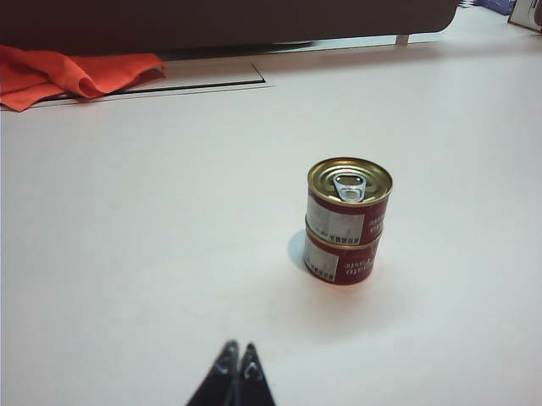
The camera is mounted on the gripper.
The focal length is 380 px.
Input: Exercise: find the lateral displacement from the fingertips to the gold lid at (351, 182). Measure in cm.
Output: right by 5.4
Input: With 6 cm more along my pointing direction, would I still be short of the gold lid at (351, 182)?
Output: yep
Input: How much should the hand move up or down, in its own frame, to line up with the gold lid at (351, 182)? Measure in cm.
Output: down by 2.6
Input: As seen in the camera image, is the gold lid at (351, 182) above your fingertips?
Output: yep
